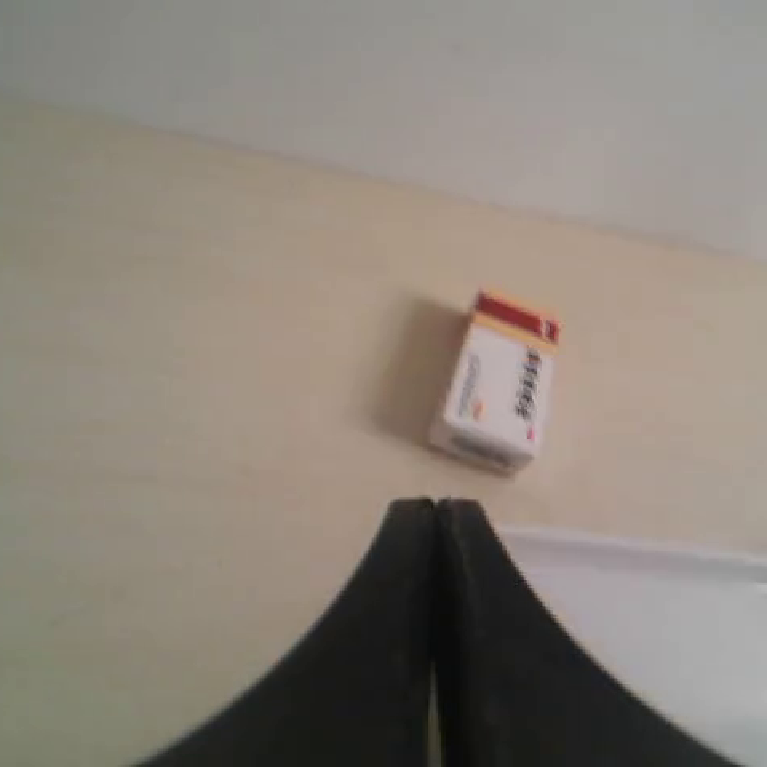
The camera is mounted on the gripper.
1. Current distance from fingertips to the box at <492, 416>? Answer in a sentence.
Distance is 341 mm.
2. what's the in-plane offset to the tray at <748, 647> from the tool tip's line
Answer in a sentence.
The move is 173 mm right and 240 mm down.
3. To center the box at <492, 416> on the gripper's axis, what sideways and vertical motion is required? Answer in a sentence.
Aligning the claw with the box at <492, 416> in the gripper's frame takes 32 mm right and 126 mm down.
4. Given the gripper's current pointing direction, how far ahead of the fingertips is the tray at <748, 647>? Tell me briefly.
Around 256 mm to go.
